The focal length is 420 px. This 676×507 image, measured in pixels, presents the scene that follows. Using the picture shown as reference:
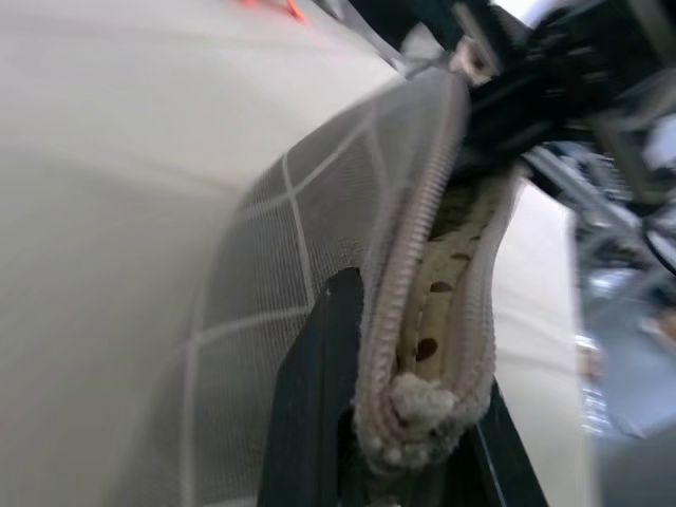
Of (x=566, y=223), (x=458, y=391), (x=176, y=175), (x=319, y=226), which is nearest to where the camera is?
(x=458, y=391)

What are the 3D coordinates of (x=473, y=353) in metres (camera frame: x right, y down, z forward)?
(0.021, 0.015, 0.063)

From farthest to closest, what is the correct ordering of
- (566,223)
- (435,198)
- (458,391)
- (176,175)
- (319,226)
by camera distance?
(566,223)
(176,175)
(319,226)
(435,198)
(458,391)

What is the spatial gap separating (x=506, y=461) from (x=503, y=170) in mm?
101

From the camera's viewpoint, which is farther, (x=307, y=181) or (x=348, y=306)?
(x=307, y=181)

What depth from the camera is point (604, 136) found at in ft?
0.49

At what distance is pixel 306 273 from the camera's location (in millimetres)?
106

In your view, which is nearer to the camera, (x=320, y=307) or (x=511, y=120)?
(x=320, y=307)

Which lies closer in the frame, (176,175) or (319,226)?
(319,226)

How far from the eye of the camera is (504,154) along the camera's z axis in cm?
13.7

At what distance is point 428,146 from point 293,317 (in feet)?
0.17

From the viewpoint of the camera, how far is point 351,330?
6.8 cm

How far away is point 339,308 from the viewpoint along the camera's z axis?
0.07 m

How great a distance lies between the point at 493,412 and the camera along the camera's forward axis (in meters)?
0.06

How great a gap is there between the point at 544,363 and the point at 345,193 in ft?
0.92

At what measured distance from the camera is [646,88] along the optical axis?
0.14 m

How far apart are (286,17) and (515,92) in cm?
49.5

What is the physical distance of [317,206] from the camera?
0.389 feet

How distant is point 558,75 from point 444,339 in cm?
12.5

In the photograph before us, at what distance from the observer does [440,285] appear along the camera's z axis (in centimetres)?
7.5

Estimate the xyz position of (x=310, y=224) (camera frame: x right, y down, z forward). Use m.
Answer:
(-0.007, -0.009, 0.117)

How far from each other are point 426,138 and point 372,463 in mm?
66

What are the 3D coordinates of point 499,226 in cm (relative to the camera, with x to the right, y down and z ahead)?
(4.1, -0.7, 10.4)
